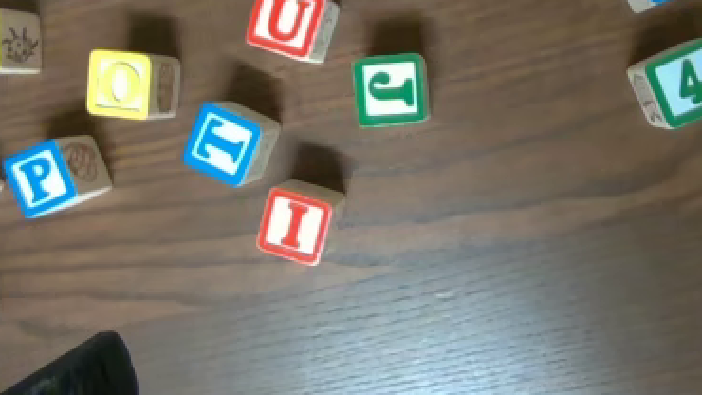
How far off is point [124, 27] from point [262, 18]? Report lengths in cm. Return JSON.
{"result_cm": 8.8}

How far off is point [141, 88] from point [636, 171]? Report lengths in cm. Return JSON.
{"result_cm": 23.2}

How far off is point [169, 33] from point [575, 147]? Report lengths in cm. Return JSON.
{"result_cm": 20.7}

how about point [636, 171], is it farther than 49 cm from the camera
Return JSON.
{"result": false}

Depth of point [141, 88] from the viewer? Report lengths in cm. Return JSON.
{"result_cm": 28.7}

